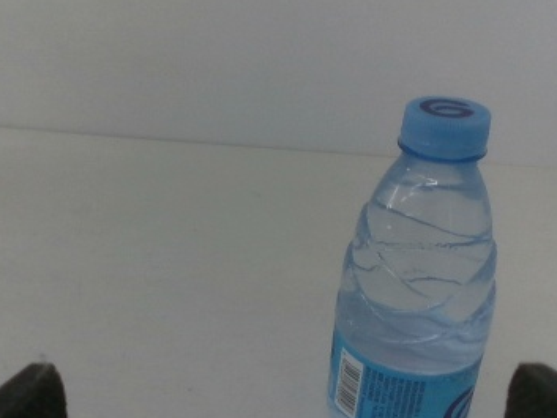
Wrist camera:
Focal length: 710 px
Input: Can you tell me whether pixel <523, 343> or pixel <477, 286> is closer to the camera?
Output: Pixel <477, 286> is the nearer one.
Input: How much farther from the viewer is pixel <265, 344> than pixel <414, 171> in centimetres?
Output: Roughly 12.5 centimeters farther from the camera.
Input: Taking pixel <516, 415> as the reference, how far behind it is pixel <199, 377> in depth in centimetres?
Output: 24.6 centimeters more distance.
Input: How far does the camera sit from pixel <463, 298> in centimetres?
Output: Roughly 27.0 centimeters from the viewpoint.
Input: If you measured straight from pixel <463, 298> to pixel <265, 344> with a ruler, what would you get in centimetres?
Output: I'd say 14.7 centimeters.
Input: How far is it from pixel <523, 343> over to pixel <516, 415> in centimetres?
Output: Around 30.9 centimeters.
